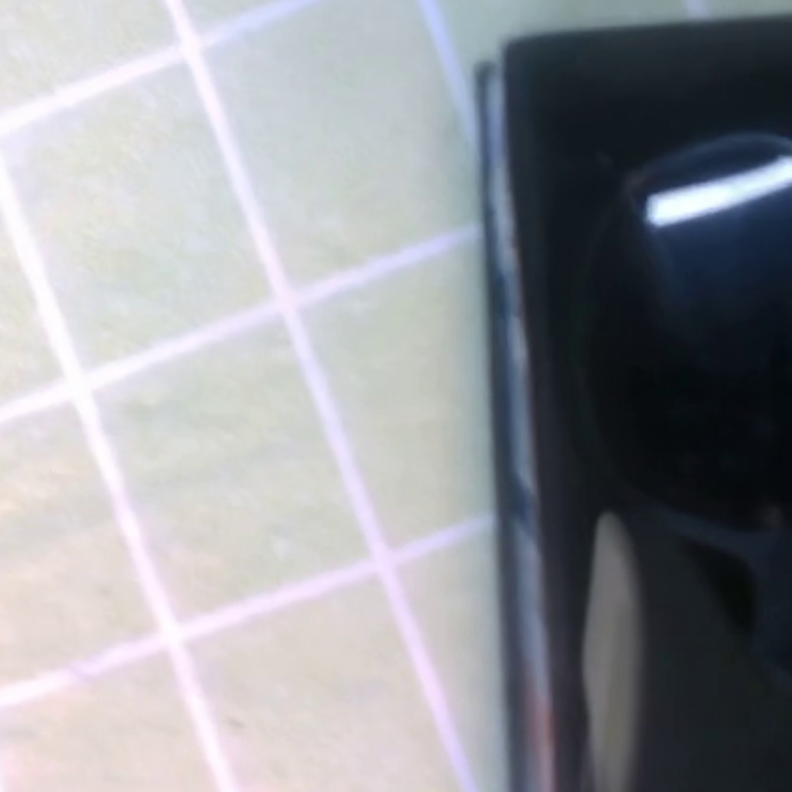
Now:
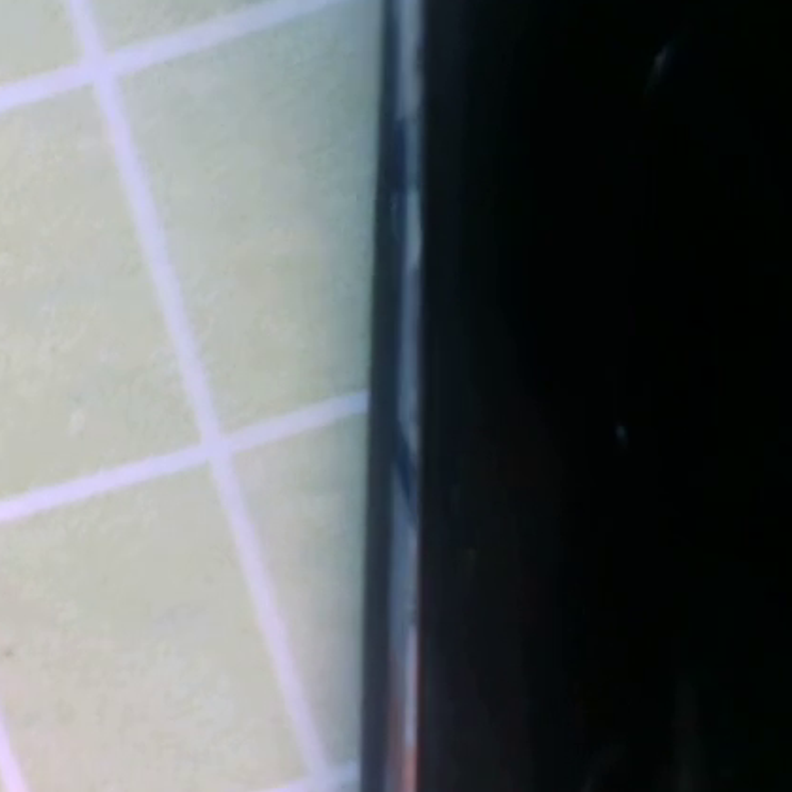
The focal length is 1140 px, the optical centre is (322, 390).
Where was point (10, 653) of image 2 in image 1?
[238, 725]
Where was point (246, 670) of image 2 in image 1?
[413, 732]
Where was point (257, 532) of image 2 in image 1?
[415, 625]
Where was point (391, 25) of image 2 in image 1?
[489, 258]
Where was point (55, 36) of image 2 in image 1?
[257, 282]
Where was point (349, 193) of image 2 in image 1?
[467, 374]
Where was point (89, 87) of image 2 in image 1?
[281, 315]
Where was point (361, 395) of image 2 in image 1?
[487, 515]
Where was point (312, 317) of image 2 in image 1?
[446, 464]
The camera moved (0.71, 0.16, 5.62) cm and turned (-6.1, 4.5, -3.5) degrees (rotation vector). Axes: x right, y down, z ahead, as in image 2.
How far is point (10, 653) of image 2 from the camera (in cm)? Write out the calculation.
Match in image 1: (238, 725)
Lens distortion: small
With the camera's turn undone = (238, 725) rotated by (6.1, -4.5, 3.5) degrees = (134, 591)
Disparity in x = 134 - 10 = 124 px
Pixels from centre = 134 - 322 = -188 px
Depth = (focal length * move right - pixels from centre * move ahead) / disparity = (1140 * 0.71 - (-188) * 5.62) / 124 = (809.4 - (-1056.56)) / 124 = 1865.96 / 124 = 15.0 cm
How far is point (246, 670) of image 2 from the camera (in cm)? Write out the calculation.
Match in image 1: (413, 732)
Lens distortion: small
With the camera's turn undone = (413, 732) rotated by (6.1, -4.5, 3.5) degrees = (305, 605)
Disparity in y = 605 - 670 = -65 px
Pixels from centre = 605 - 390 = 215 px
Depth = (focal length * move down - pixels from centre * move ahead) / disparity = (1140 * 0.16 - 215 * 5.62) / (-65) = (182.4 - 1208.3) / (-65) = -1025.9 / (-65) = 15.8 cm
